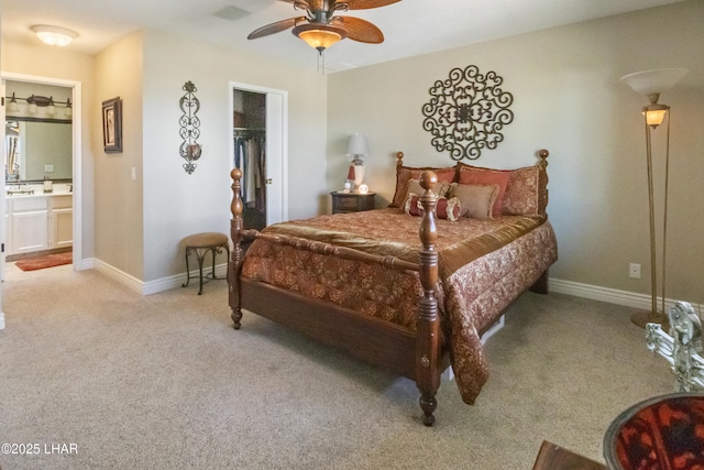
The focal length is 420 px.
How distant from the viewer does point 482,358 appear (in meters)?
1.92

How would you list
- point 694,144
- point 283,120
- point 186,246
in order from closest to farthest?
point 694,144 → point 186,246 → point 283,120

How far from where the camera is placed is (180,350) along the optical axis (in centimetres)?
271

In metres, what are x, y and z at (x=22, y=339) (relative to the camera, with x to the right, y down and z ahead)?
(-2.20, 0.70, 2.83)

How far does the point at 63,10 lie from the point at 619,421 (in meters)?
4.27

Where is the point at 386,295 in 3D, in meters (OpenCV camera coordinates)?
(0.18, 0.31, 2.19)

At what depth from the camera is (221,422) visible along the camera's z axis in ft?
6.40

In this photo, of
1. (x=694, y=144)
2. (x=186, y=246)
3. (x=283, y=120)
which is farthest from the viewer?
(x=283, y=120)

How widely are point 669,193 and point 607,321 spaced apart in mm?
1113

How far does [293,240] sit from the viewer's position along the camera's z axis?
8.50ft

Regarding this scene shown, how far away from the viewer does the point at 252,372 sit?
2420mm

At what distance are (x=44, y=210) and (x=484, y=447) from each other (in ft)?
19.0

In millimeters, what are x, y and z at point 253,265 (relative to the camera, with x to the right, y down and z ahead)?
(-671, 210, 2893)

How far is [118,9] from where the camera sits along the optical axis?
3.26 m

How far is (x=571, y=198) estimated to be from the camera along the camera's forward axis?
12.3 ft

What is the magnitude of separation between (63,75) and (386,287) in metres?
4.23

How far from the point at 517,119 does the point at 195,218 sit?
3237 millimetres

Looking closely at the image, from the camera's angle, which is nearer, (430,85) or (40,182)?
(430,85)

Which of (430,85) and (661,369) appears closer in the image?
(661,369)

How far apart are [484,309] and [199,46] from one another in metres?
3.57

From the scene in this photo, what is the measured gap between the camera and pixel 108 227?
4461mm

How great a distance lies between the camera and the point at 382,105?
495 cm

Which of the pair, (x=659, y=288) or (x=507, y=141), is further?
(x=507, y=141)
